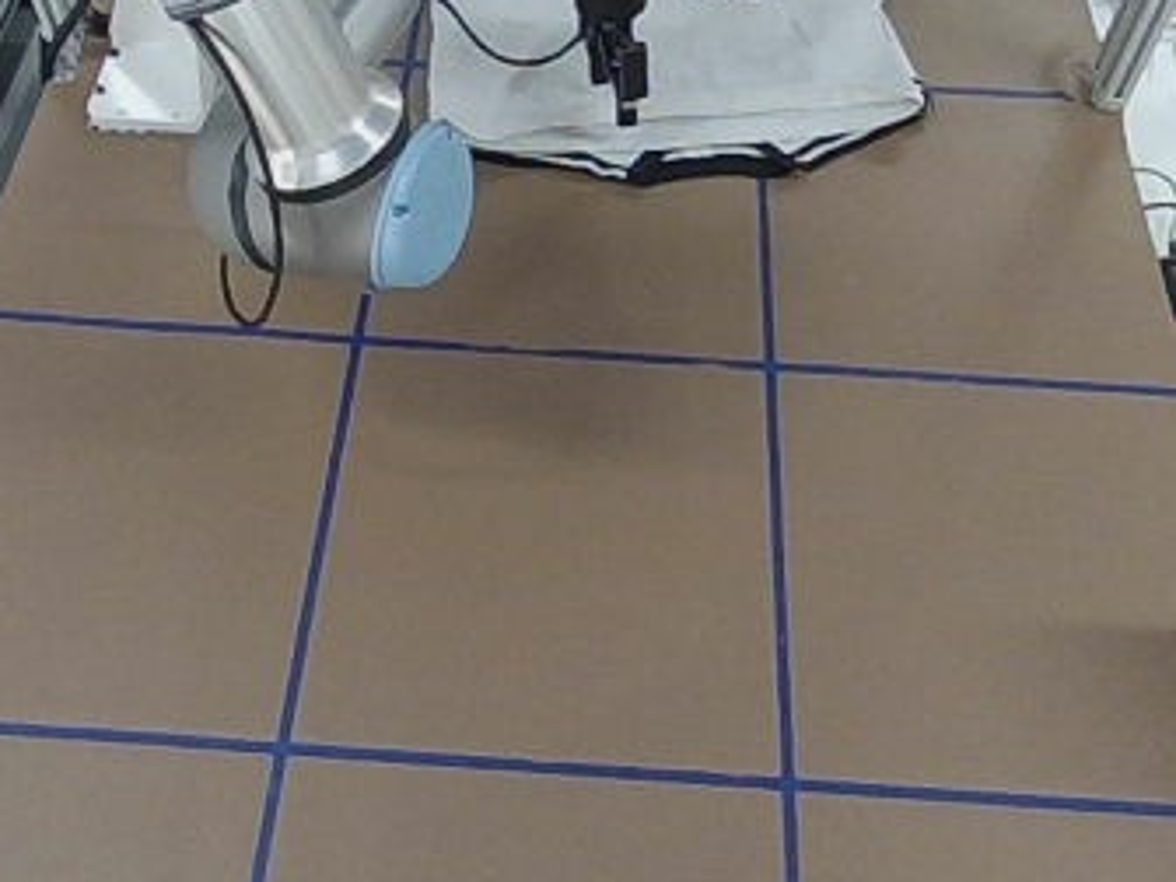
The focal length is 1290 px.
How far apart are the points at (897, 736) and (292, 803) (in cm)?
48.0
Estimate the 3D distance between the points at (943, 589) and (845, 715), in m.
0.15
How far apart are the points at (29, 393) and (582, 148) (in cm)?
61.8
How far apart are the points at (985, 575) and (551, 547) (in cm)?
37.5
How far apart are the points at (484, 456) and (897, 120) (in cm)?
61.2
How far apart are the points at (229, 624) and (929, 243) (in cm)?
79.0
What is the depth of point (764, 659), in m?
1.07
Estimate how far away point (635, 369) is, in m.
1.24
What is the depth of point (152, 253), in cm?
132.0
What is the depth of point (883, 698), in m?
1.05
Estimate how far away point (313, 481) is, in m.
1.17
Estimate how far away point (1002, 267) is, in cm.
131.1
